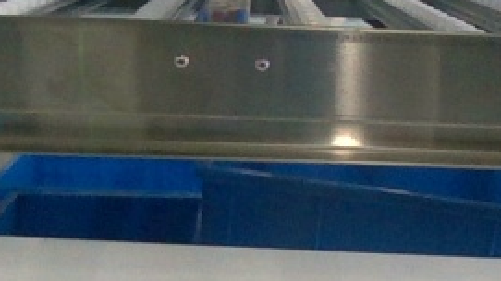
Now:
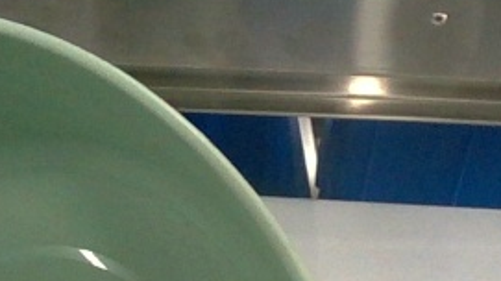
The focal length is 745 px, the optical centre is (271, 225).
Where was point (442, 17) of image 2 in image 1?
[184, 60]
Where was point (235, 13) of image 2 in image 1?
[0, 60]
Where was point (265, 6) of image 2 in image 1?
[25, 52]
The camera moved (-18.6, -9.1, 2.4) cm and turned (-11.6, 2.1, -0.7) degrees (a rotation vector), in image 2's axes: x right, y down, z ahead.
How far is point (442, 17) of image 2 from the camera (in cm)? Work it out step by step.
Same point in image 1: (184, 60)
Lens distortion: small
Without the rotation = (184, 60) rotated by (11.6, -2.1, 0.7) degrees = (152, -111)
Shift in x = 152 - 442 = -290 px
Pixels from centre = 152 - 271 = -119 px
Depth = (focal length · move right - pixels from centre · move ahead) / shift = (745 · (-18.6) - (-119) · 2.4) / (-290) = (-13857 - (-285.6)) / (-290) = -13571.4 / (-290) = 46.8 cm
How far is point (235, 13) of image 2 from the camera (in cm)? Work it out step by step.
Same point in image 1: (0, 60)
Lens distortion: small
Without the rotation = (0, 60) rotated by (11.6, -2.1, 0.7) degrees = (-49, -116)
Shift in x = -49 - 235 = -284 px
Pixels from centre = -49 - 271 = -320 px
Depth = (focal length · move right - pixels from centre · move ahead) / shift = (745 · (-18.6) - (-320) · 2.4) / (-284) = (-13857 - (-768)) / (-284) = -13089 / (-284) = 46.1 cm
